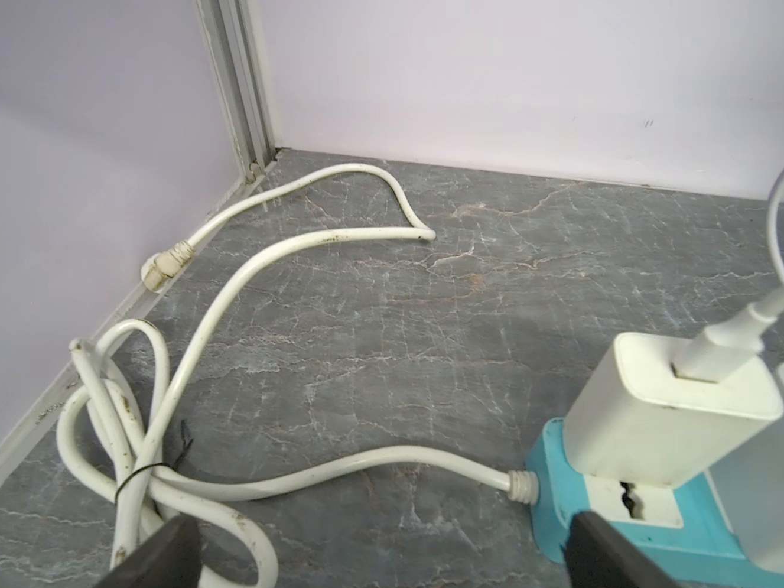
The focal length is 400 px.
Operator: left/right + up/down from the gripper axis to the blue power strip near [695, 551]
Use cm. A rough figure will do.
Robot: right: 12 centimeters and down: 5 centimeters
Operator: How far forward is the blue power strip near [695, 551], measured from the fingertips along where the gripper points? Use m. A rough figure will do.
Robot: 0.03 meters
